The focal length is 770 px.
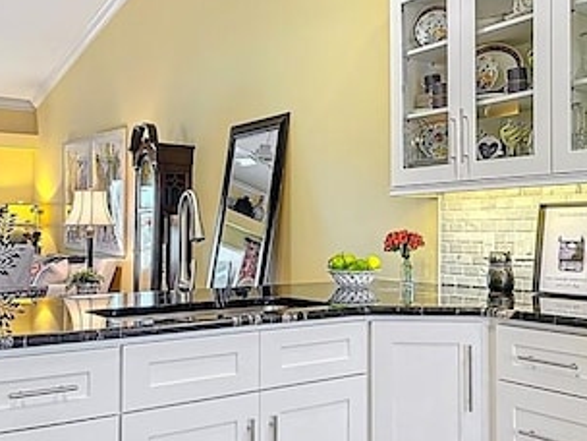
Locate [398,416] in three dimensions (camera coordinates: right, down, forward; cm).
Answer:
(37, 69, 271)

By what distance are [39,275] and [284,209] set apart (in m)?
3.90

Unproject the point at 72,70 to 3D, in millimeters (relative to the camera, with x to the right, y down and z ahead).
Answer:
(-2303, -1585, 8519)

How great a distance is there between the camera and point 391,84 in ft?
11.5

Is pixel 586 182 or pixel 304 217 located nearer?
pixel 586 182

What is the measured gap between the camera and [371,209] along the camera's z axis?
3.97 meters

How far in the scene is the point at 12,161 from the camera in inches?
396

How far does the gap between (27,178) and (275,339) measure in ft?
27.2

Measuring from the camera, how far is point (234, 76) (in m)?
5.22

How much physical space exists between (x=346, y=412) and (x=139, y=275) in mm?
3950

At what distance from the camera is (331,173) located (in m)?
4.25

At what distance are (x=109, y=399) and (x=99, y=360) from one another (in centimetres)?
11

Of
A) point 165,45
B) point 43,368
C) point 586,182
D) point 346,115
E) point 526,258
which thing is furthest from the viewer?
point 165,45

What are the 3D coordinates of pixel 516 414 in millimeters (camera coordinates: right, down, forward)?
(740, 644, 2501)

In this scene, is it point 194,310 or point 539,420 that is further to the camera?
point 194,310

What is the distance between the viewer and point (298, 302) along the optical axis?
307cm

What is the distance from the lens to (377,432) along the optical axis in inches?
107

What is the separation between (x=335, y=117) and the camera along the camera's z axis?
423cm

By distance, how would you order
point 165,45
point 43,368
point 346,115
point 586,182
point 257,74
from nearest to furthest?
point 43,368, point 586,182, point 346,115, point 257,74, point 165,45

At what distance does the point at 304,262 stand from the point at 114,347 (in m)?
2.33

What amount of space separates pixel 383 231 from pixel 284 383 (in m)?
1.51

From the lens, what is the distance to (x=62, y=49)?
27.5 feet
